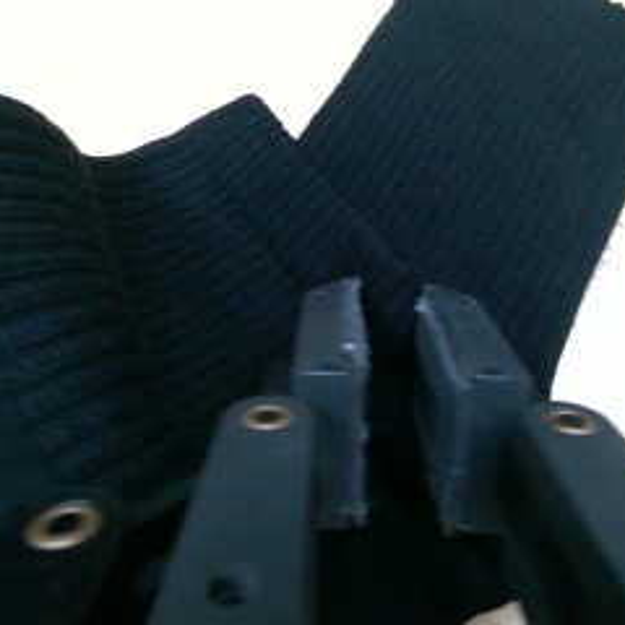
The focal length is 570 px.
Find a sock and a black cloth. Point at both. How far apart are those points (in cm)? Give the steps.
Sock: at (480, 128), depth ≈ 12.5 cm
Black cloth: at (74, 285), depth ≈ 9.5 cm
Offset across the image ≈ 8.4 cm
Depth offset = 12.5 - 9.5 = 3.0 cm
Straight-line distance = √(offset across the image² + depth offset²) = √(8.4² + 3.0²) = 8.9 cm
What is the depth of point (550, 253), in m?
0.106
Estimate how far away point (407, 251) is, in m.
0.112
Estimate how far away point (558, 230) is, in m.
0.109
